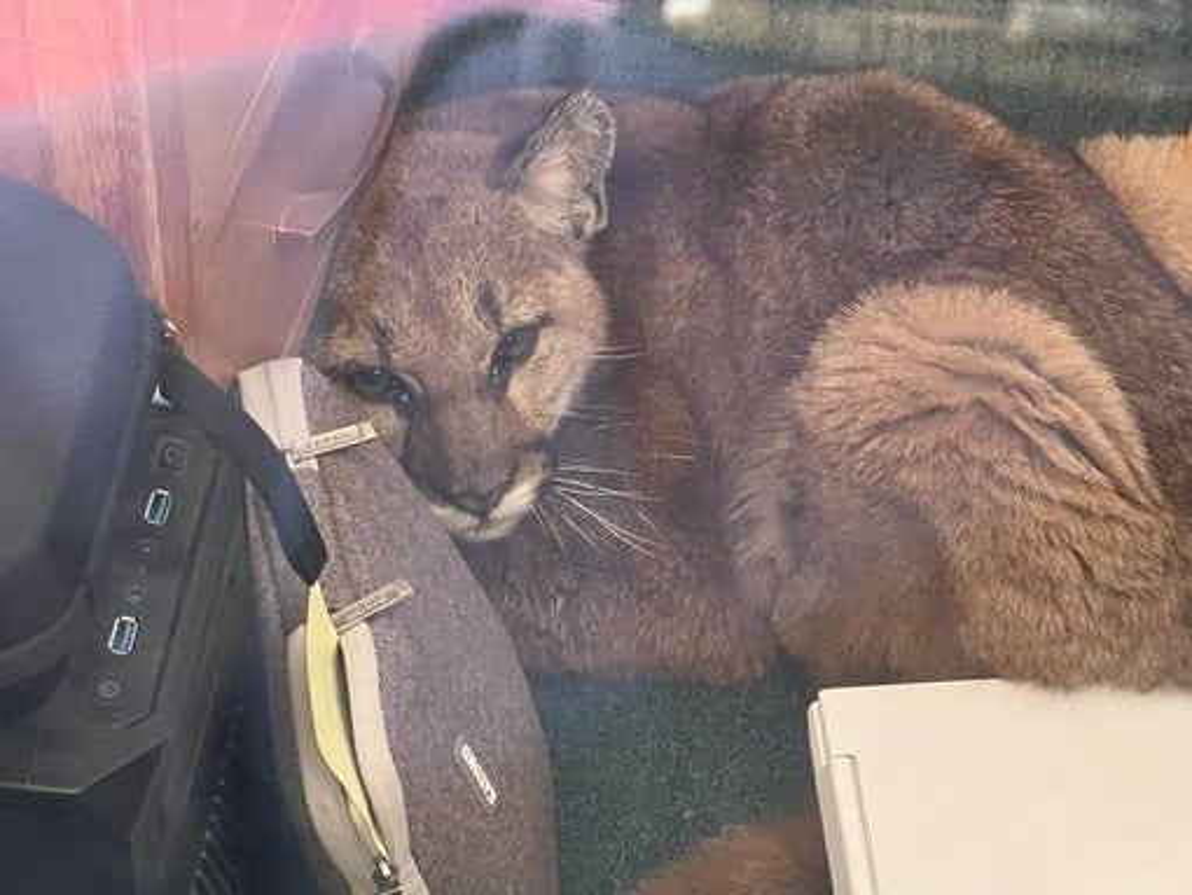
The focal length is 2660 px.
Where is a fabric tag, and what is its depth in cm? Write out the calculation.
Pixel: (330, 442)
Edge pixels: (286, 454), (375, 431)
Span in pixels = sqrt((375 - 286)^2 + (454 - 431)^2) = 92 px
Real span: about 4.1 cm
Depth = focal length * real span / span in pixels = 2660 * 4.1 / 92 = 118.5 cm
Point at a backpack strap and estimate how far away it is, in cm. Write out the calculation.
Pixel: (248, 459)
Edge pixels: (167, 349), (326, 562)
Span in pixels = sqrt((326 - 167)^2 + (562 - 349)^2) = 266 px
Real span: about 10.2 cm
Depth = focal length * real span / span in pixels = 2660 * 10.2 / 266 = 102.0 cm
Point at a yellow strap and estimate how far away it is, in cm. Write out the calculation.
Pixel: (335, 711)
Edge pixels: (312, 587), (377, 854)
Span in pixels = sqrt((377 - 312)^2 + (854 - 587)^2) = 275 px
Real span: about 11.1 cm
Depth = focal length * real span / span in pixels = 2660 * 11.1 / 275 = 107.4 cm
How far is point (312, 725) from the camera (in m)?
1.068
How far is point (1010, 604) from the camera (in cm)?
123.2
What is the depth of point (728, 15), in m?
1.612
